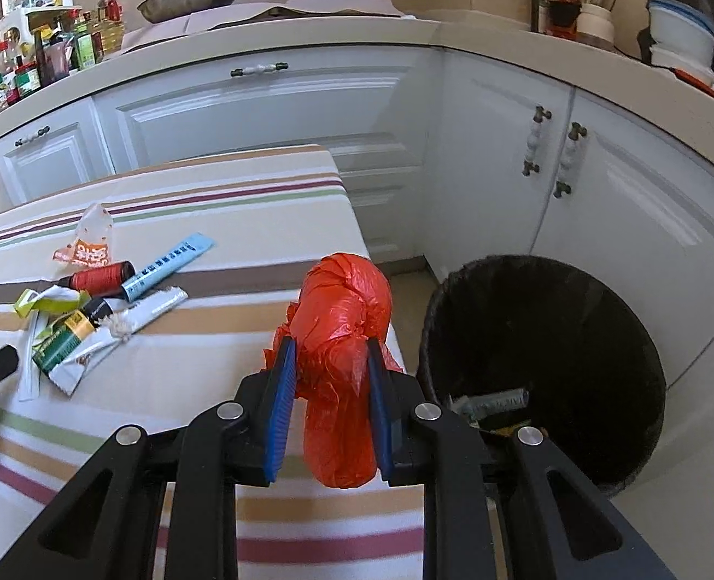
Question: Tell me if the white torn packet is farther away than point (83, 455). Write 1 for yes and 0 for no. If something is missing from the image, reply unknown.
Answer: 1

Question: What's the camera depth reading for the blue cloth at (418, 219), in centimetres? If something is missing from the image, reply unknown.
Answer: unknown

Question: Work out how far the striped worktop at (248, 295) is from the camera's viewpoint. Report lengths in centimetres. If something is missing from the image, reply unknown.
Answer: 21.5 cm.

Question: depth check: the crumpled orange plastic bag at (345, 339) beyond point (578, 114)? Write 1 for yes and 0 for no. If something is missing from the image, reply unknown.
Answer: 0

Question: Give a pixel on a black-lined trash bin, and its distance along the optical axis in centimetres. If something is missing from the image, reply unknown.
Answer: (542, 366), 38.8 cm

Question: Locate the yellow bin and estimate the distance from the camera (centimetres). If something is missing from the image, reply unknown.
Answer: unknown

